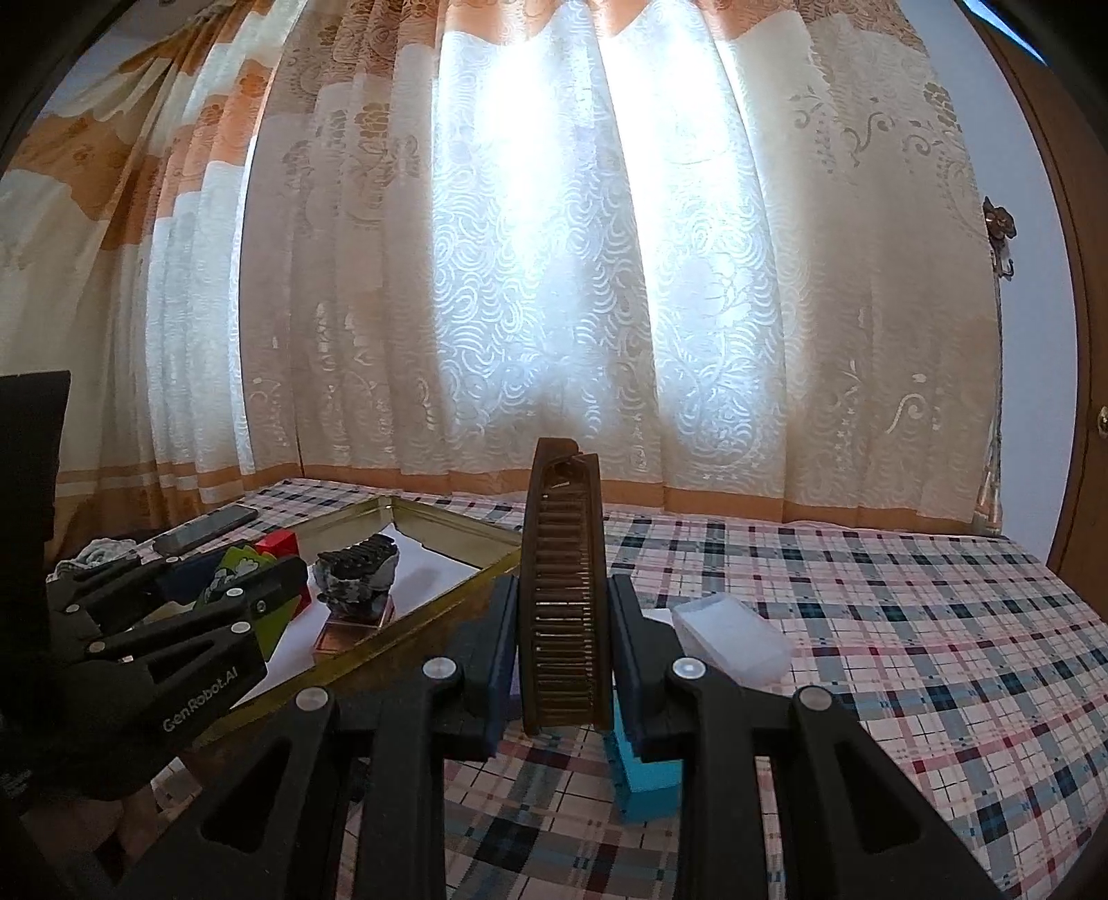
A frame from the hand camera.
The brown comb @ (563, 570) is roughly 2.3 cm across.
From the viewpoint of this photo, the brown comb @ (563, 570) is 11.8 cm away.
